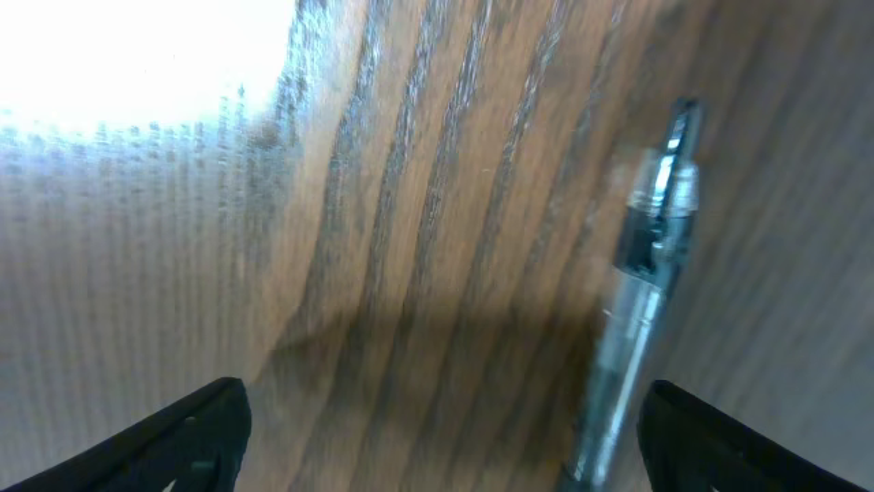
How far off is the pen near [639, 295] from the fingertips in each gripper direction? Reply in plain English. 1.8 inches to the right, 0.8 inches up and 0.5 inches forward to get there.
